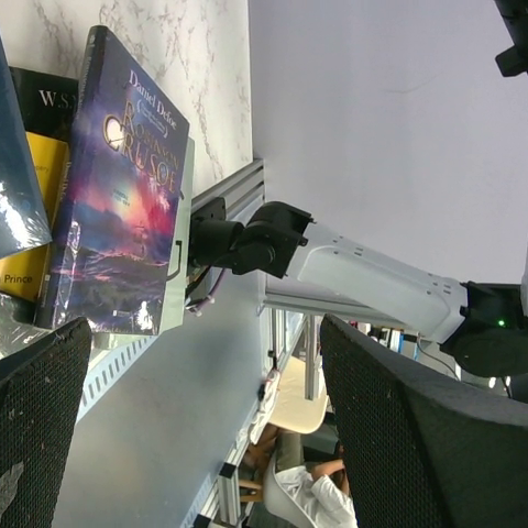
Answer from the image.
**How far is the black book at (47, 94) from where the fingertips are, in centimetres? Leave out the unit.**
24.6

